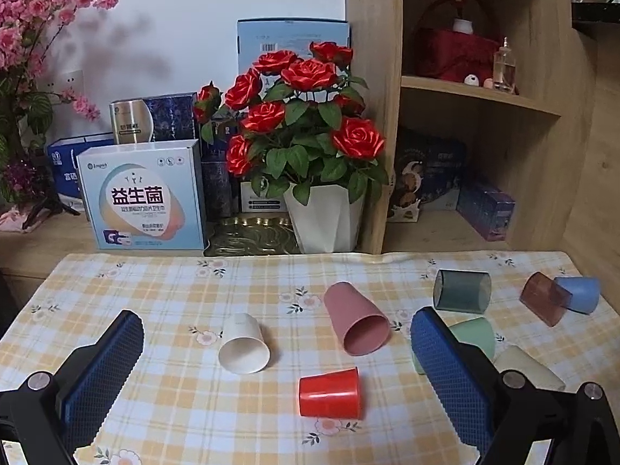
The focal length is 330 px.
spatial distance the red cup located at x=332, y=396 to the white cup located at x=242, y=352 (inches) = 5.4
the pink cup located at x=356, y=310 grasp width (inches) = 2.4
